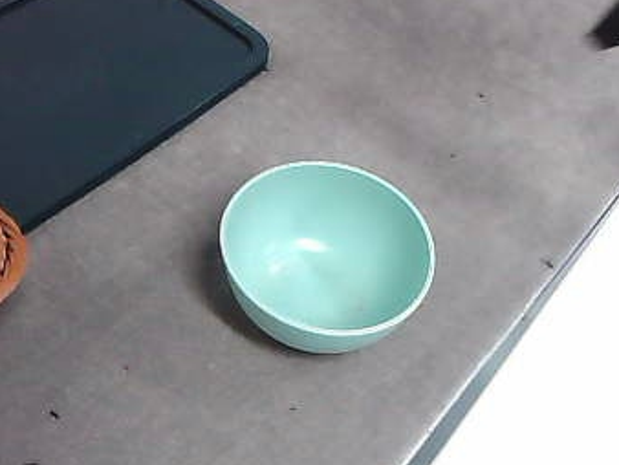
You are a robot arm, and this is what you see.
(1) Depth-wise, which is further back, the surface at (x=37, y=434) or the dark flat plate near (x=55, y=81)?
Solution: the dark flat plate near (x=55, y=81)
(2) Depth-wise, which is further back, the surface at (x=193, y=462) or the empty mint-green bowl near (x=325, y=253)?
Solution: the empty mint-green bowl near (x=325, y=253)
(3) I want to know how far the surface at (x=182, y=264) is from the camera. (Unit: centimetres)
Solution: about 50.0 cm
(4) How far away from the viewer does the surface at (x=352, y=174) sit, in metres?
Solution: about 0.511 m
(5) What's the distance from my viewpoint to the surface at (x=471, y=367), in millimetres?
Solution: about 487 mm
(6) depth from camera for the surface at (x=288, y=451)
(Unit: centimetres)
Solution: about 43.5 cm
